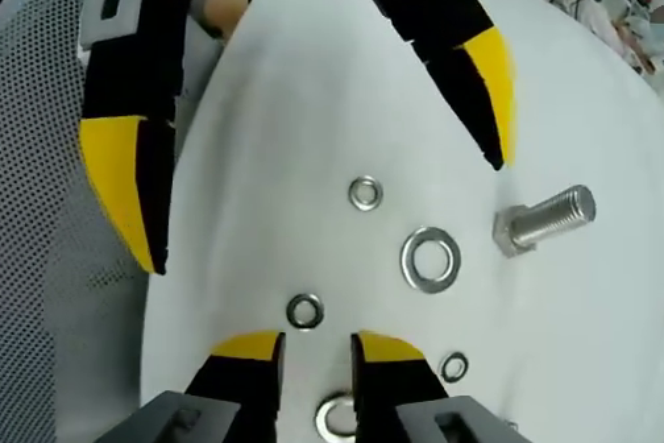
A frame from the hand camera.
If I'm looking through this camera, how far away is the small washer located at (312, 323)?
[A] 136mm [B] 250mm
[A] 136mm
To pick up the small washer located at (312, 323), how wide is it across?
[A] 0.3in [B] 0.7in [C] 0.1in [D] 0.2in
[B] 0.7in
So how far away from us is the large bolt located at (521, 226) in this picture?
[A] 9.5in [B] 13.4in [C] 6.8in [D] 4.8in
[D] 4.8in
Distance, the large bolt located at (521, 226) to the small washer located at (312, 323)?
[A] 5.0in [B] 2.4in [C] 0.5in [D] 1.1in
[A] 5.0in
